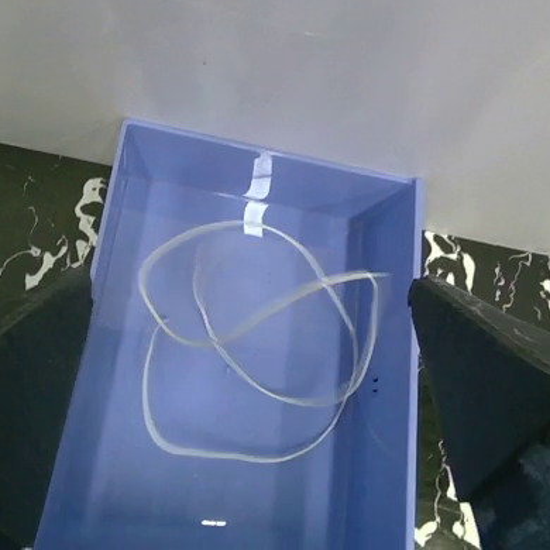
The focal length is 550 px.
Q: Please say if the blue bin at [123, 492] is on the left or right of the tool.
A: Left
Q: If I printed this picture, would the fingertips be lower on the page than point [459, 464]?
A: No
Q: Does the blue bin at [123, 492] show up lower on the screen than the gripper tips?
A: Yes
